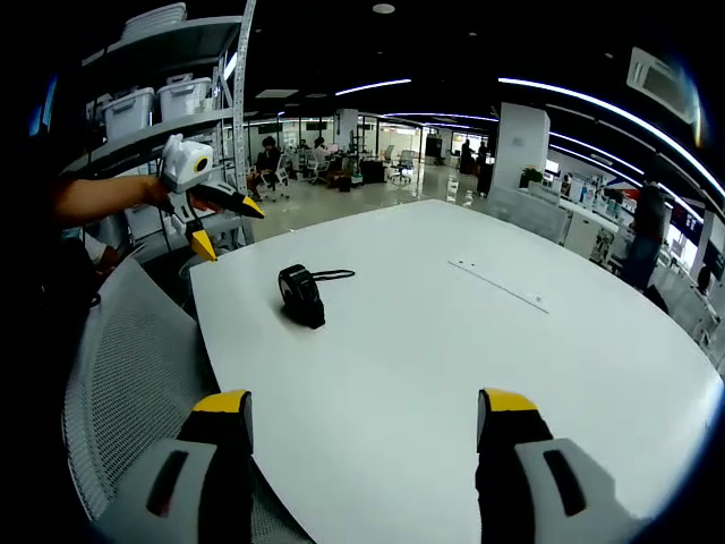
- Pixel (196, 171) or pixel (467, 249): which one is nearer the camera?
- pixel (196, 171)
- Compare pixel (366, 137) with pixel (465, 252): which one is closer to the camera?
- The nearer one is pixel (465, 252).
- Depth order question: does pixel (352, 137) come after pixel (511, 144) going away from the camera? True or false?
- true
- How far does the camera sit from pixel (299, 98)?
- It's about 4.59 m away.
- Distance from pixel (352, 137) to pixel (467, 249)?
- 5.68 m
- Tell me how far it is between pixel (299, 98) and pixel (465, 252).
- Straight line: 6.33 m.
